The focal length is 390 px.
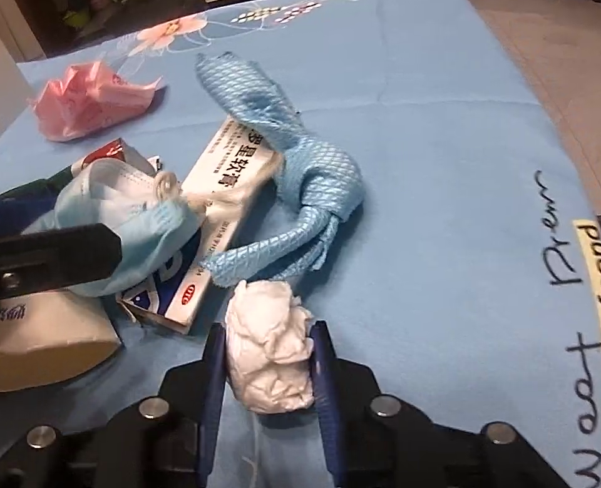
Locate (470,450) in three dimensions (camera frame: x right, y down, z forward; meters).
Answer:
(0.036, 0.043, 0.067)

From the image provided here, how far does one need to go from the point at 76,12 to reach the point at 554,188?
344.5 cm

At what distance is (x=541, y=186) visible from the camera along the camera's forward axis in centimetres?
16.7

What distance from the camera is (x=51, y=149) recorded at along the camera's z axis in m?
0.297

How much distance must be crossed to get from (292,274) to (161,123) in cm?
18.7

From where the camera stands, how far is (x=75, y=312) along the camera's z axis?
14.9 centimetres

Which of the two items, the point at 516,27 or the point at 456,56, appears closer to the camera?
the point at 456,56

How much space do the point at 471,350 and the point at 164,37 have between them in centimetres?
45.8

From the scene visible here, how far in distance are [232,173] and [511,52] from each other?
1222mm

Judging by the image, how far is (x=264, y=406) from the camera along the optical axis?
11.0 centimetres

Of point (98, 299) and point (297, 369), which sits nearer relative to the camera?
point (297, 369)

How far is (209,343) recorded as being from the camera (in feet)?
0.351

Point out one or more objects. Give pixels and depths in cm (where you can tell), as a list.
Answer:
- tissue wad (270,348): 10.3 cm
- tablecloth (434,143): 19.9 cm
- mask (126,232)

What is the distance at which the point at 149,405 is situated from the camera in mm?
76

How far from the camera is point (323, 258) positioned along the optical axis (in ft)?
0.515

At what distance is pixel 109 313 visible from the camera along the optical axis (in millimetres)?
174

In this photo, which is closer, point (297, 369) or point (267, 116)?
point (297, 369)

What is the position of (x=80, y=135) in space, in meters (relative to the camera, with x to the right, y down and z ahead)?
(-0.188, -0.094, 0.284)
